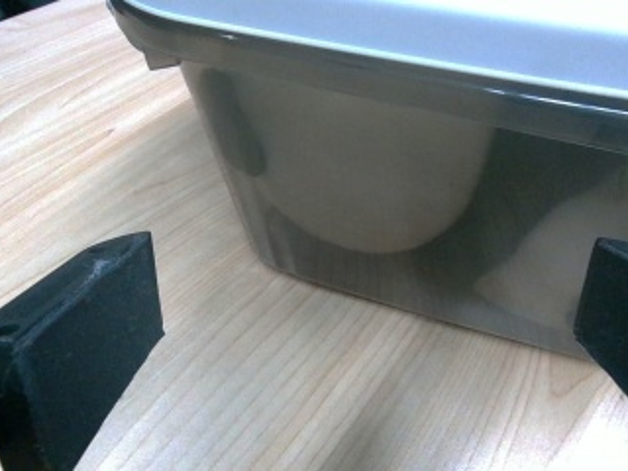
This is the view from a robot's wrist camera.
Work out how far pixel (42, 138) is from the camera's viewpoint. 27.1 centimetres
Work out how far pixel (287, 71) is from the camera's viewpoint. 9.4 centimetres
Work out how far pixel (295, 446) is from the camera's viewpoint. 16.2 centimetres
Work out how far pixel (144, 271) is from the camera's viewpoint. 8.3 centimetres
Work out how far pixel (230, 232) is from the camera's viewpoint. 22.4 centimetres
